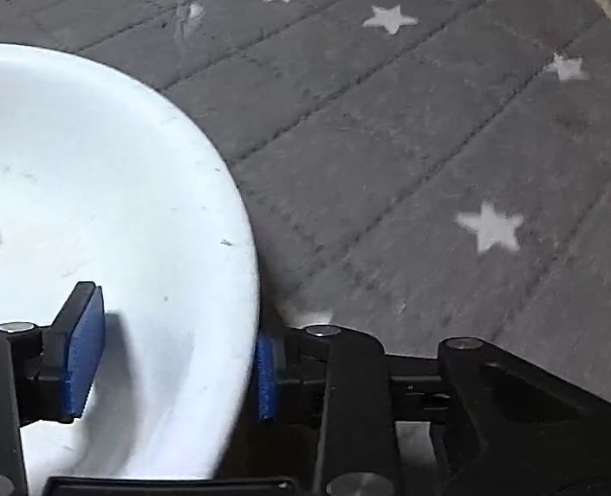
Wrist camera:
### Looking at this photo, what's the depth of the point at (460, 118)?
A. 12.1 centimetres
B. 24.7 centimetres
B. 24.7 centimetres

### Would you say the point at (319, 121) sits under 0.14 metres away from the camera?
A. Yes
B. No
B. No

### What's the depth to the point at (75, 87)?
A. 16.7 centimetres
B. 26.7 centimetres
A. 16.7 centimetres

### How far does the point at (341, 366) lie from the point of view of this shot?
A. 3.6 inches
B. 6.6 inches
A. 3.6 inches

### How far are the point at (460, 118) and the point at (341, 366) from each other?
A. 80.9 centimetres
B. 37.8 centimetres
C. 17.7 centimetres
C. 17.7 centimetres

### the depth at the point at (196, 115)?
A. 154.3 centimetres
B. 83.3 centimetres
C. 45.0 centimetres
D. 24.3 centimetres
D. 24.3 centimetres

